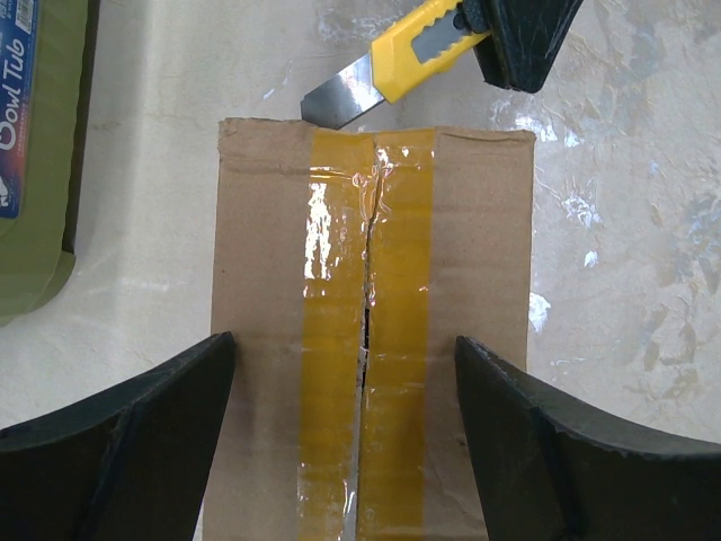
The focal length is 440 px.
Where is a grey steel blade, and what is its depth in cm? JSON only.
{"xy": [349, 95], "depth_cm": 16.2}
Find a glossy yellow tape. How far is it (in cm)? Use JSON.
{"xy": [341, 196], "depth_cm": 14.8}
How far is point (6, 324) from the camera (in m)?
0.275
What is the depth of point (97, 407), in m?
0.085
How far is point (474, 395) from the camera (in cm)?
12.3
